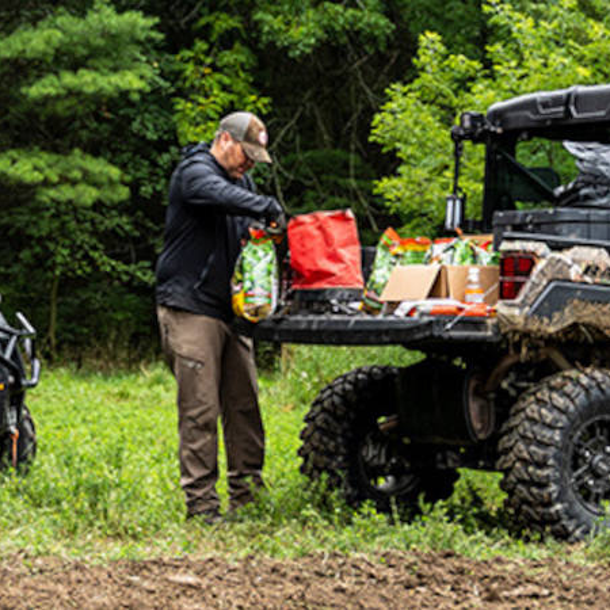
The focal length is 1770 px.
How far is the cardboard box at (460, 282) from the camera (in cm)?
690.6
